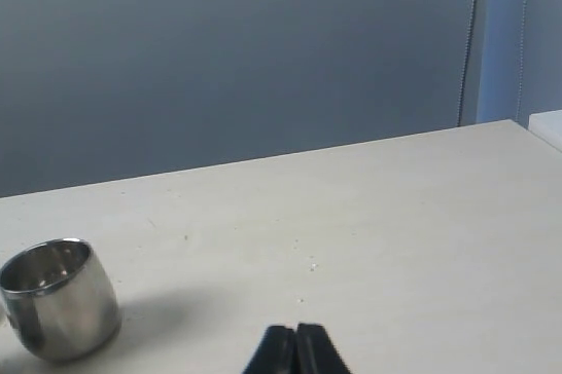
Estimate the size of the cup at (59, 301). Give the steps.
True span ≈ 9.3 cm
Edge pixels: (35, 245), (83, 354)
Span in pixels = √((83 - 35)² + (354 - 245)²) = 119 px
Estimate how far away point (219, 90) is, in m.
0.875
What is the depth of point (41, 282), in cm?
39.9
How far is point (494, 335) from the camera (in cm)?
36.5
